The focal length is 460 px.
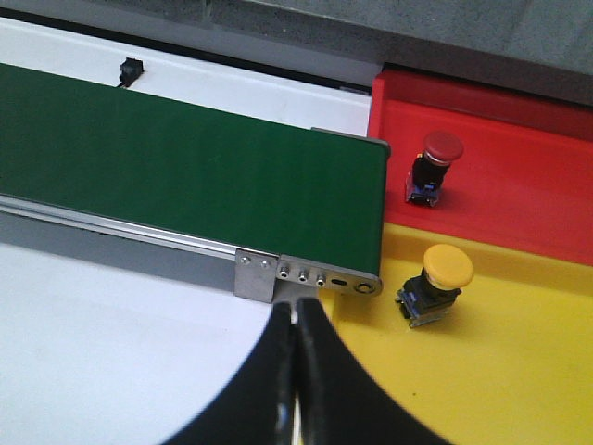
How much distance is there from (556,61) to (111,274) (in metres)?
0.517

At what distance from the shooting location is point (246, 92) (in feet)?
1.883

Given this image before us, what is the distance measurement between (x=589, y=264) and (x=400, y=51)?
0.304m

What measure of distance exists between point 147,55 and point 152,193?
1.042 ft

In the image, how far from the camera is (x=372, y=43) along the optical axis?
1.775 ft

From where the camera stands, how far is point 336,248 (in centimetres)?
35.0

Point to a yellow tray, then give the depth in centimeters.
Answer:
(518,371), 37.3 centimeters

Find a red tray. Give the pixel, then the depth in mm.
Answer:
(518, 184), 515 mm

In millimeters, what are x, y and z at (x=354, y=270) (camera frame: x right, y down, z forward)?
(45, 43, 339)

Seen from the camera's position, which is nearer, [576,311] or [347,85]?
[576,311]

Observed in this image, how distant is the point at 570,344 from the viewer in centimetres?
39.4

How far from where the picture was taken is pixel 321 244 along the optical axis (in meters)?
0.351

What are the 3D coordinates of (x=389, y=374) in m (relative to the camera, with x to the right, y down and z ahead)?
(0.076, 0.127, 0.361)

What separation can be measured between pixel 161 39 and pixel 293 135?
11.85 inches

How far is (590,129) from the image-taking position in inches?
22.50

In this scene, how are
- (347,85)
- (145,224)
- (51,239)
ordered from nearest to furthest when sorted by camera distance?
1. (145,224)
2. (51,239)
3. (347,85)

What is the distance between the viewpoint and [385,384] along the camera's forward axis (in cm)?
35.6

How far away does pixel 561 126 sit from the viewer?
1.894 ft

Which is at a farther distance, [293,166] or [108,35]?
[108,35]
